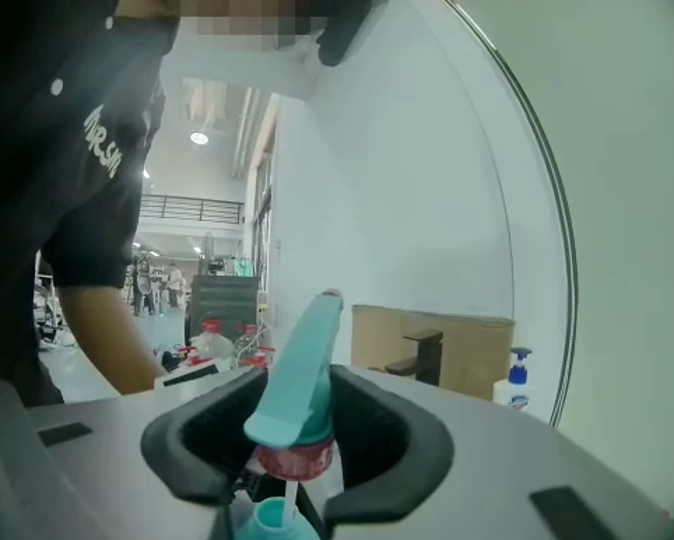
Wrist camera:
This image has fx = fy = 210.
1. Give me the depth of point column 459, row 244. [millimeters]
I'd say 533 millimeters.
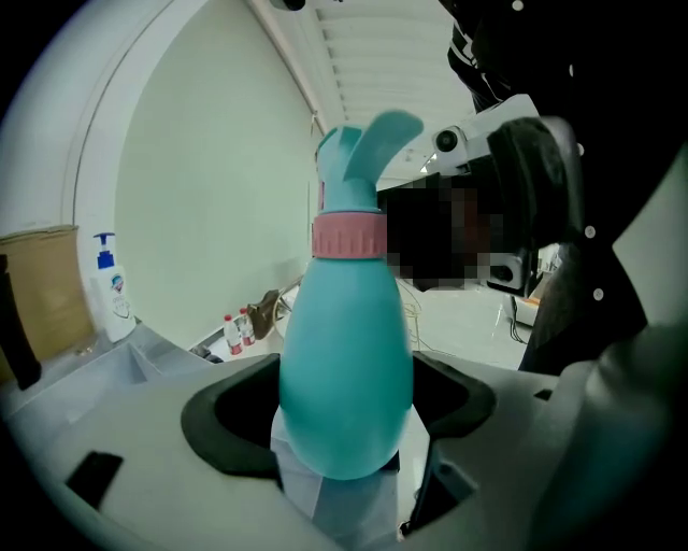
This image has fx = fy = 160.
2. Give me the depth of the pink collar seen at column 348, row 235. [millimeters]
I'd say 75 millimeters.
